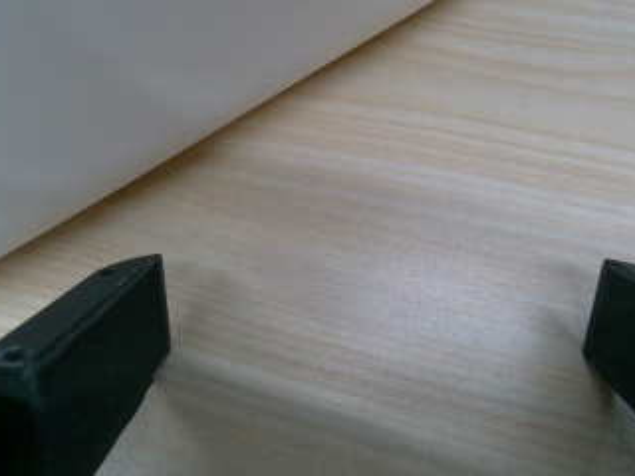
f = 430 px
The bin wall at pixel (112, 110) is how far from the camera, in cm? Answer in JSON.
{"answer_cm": 12.5}
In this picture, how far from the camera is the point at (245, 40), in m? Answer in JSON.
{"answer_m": 0.133}
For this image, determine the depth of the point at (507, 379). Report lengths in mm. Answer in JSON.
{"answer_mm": 112}
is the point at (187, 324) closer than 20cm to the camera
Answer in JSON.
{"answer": true}
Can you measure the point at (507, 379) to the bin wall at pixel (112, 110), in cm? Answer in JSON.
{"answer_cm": 13.3}
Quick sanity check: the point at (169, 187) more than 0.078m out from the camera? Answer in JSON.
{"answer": true}
